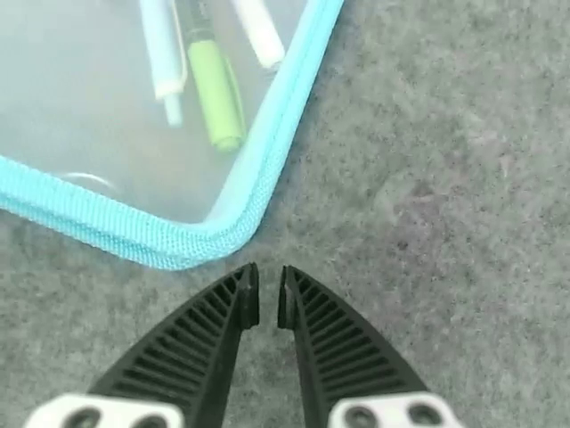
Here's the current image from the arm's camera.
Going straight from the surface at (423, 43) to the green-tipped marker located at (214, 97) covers one hundred millimetres.
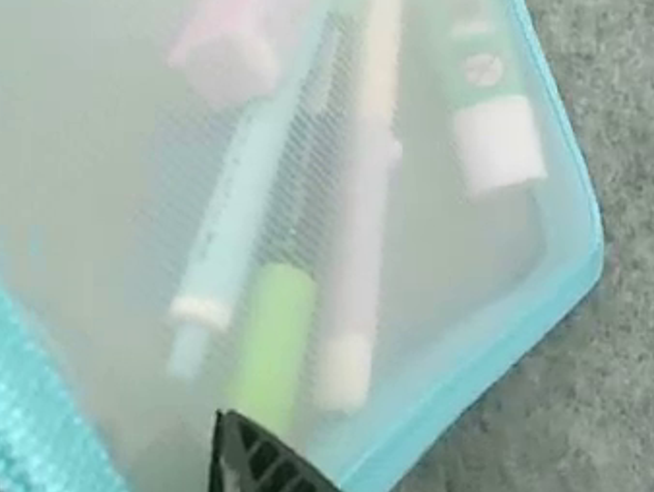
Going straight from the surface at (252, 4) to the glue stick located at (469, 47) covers seventy-two millimetres.
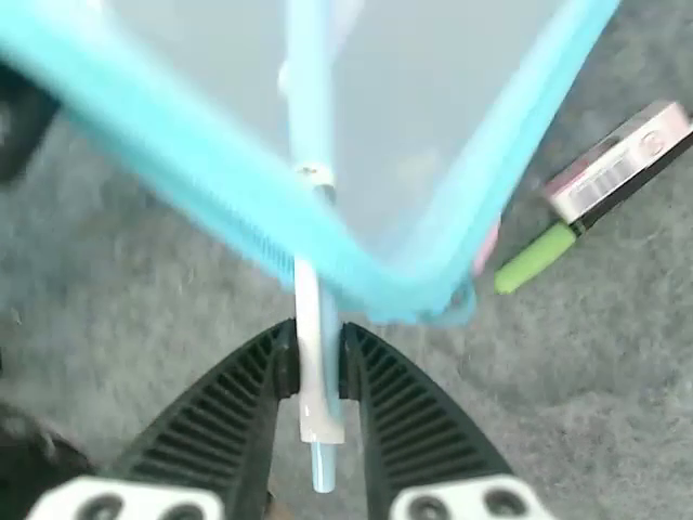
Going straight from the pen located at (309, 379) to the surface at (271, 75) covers one hundred thirty-seven millimetres.
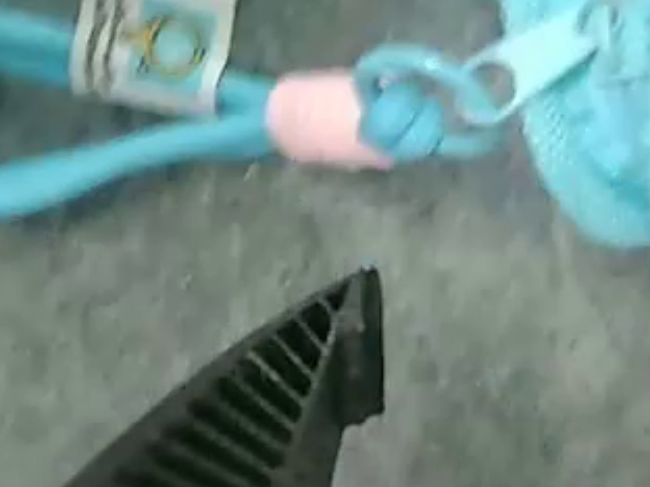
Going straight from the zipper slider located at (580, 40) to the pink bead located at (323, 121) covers fifty-three millimetres.
